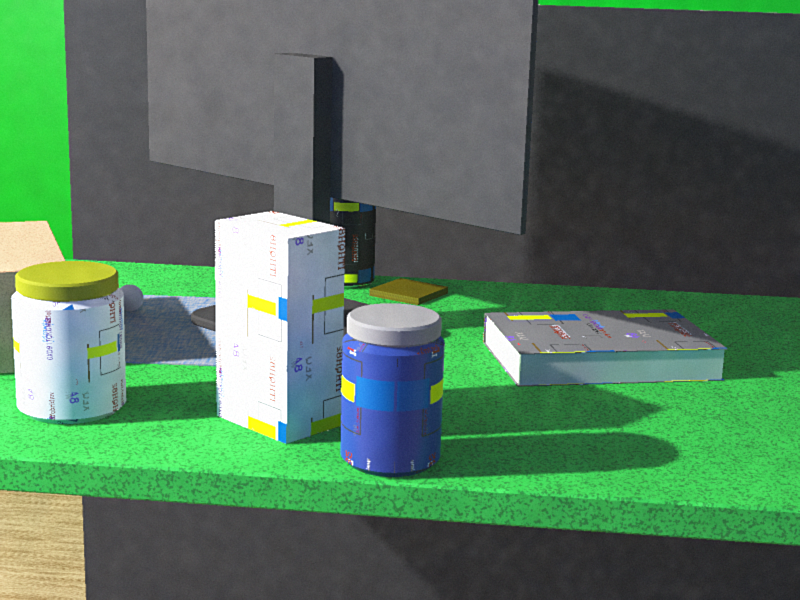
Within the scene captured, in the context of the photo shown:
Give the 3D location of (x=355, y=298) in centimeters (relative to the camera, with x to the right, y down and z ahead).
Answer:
(-5.0, -0.2, 147.6)

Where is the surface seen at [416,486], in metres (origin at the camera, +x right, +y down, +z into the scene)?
(0.012, 0.139, 0.970)

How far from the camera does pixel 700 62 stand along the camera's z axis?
168.4 centimetres

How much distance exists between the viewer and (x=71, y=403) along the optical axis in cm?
105.9

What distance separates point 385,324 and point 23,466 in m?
0.301

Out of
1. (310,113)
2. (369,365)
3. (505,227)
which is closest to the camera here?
(369,365)

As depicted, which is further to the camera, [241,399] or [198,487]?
[241,399]

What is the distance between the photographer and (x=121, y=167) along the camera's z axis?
179.8cm

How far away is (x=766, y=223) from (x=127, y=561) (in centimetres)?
104.7

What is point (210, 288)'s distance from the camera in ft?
4.922

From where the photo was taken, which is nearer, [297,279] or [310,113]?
[297,279]

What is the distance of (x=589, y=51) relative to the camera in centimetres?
169.5

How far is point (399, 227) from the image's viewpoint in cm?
178.0

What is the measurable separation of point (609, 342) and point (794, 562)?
2.597ft

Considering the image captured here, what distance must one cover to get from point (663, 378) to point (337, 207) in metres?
0.453

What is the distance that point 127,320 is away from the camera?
1360mm

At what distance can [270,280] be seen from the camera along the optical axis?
1018 millimetres

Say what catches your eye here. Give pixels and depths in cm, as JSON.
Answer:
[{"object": "jar", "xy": [392, 389], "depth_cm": 95.7}, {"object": "tile", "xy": [409, 291], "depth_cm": 148.2}]
